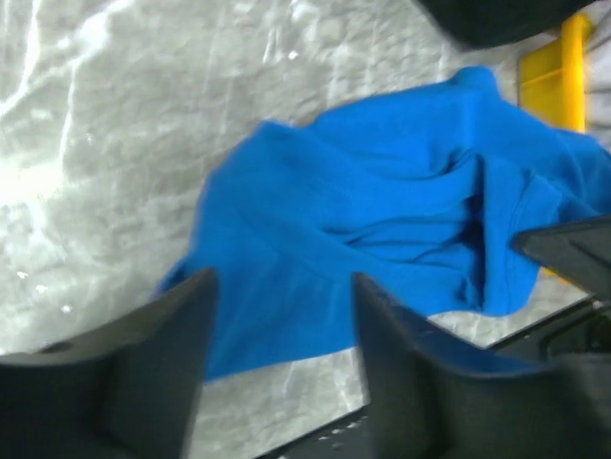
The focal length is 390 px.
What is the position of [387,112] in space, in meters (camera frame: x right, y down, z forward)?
(0.055, -0.078, 0.263)

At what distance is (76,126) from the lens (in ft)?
0.661

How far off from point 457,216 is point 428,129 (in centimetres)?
6.8

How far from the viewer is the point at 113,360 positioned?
6.7 cm

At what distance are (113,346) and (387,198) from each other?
203 mm

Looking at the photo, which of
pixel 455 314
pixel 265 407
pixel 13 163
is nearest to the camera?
pixel 13 163

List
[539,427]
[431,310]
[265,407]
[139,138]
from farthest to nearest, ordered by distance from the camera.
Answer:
[431,310], [265,407], [139,138], [539,427]

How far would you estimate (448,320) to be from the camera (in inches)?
13.10

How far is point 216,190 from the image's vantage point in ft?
0.692

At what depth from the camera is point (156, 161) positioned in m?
0.221

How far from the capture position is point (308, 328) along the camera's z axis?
23.4 cm

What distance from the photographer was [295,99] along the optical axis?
26.9 cm

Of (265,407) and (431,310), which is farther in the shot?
(431,310)

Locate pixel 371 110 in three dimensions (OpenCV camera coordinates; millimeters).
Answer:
(43, -78, 259)

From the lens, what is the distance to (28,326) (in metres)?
0.187

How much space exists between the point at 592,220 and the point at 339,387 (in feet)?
0.668

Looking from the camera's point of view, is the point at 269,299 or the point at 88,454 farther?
the point at 269,299

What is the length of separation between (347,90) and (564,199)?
0.177 meters

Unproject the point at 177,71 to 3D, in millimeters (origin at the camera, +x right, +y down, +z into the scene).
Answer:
(-75, -93, 229)

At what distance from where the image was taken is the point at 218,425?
231 mm

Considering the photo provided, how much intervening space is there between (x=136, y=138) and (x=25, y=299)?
0.325ft

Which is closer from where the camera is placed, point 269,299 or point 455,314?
point 269,299

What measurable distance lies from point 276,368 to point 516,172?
21.9 centimetres
